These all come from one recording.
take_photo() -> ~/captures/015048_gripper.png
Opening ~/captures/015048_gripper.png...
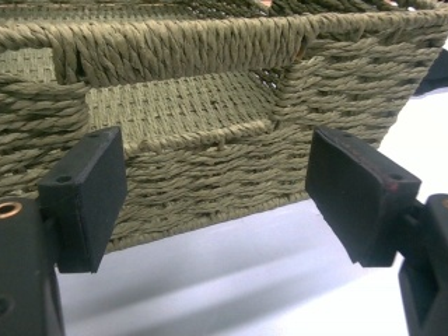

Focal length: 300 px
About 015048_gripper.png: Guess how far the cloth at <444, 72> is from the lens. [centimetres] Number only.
35.6
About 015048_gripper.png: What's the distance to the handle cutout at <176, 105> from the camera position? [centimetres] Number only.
26.2
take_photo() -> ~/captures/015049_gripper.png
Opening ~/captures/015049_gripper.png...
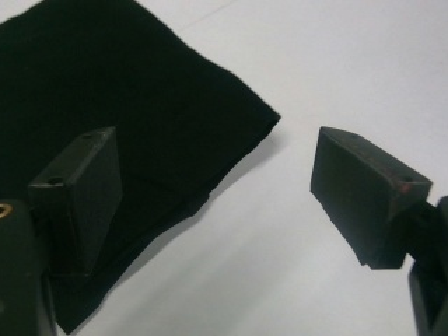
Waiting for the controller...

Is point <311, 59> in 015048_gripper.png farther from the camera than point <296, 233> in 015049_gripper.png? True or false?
False
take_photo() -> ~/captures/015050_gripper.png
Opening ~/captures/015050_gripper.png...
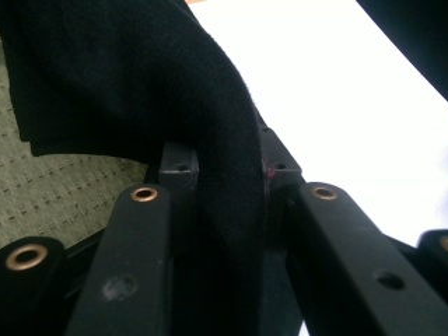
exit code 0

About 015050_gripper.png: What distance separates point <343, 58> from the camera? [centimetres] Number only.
49.4
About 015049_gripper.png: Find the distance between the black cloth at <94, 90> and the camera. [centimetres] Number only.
18.6
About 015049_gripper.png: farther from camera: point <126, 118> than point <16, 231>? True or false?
True
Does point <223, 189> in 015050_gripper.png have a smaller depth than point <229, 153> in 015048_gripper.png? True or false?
True
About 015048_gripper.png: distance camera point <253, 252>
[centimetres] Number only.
17.7
